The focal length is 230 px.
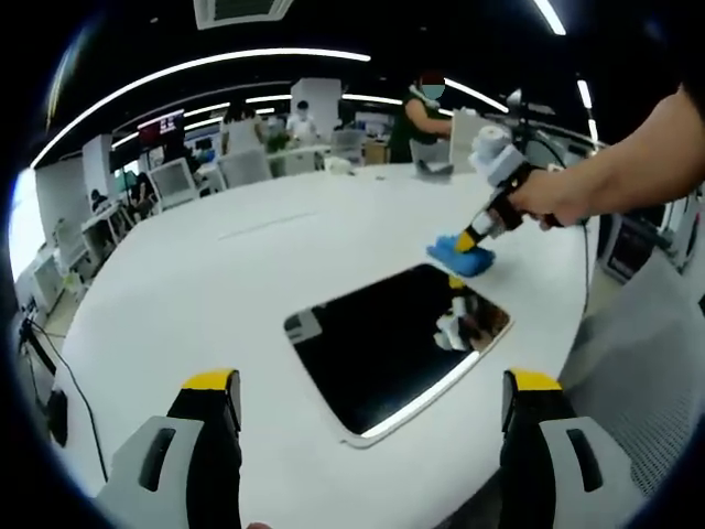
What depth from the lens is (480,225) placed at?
0.290 meters

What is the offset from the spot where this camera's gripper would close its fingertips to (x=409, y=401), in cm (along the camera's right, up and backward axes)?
(3.8, -5.7, -4.4)

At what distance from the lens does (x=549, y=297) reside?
10.97 inches

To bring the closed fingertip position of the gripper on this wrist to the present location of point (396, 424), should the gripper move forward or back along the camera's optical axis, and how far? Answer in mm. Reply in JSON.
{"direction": "forward", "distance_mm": 27}

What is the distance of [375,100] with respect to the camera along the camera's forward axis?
4.658m

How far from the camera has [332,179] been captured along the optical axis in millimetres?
938

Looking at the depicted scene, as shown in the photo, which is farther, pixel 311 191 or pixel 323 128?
pixel 323 128

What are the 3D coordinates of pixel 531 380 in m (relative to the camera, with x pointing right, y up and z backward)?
(0.076, -0.051, -0.079)

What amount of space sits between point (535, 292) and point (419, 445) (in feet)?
0.935

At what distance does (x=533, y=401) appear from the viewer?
0.065 m

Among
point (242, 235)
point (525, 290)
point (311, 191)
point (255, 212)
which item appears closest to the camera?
point (525, 290)

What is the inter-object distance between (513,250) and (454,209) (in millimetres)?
238

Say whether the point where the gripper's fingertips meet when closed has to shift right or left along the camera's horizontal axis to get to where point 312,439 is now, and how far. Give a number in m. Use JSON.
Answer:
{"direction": "left", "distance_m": 0.039}

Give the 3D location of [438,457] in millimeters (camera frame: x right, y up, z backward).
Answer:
(54, -140, -126)

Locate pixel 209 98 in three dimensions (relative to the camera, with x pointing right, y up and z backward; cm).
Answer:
(-354.8, 389.7, -330.6)

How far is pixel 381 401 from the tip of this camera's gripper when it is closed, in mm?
74

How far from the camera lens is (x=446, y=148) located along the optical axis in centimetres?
142.7

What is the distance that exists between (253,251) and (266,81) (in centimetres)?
568.7

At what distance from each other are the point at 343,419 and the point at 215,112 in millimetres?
6205

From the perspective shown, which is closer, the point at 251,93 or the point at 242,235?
the point at 242,235

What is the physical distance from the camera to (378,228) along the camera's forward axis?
1.544 feet

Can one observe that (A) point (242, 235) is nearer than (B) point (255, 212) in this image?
Yes

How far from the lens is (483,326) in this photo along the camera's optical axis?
9.30 inches

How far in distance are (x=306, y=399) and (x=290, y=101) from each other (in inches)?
240.25

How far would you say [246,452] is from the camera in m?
0.123

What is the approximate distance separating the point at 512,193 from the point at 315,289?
288mm

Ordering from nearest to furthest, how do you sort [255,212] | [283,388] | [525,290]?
[283,388]
[525,290]
[255,212]
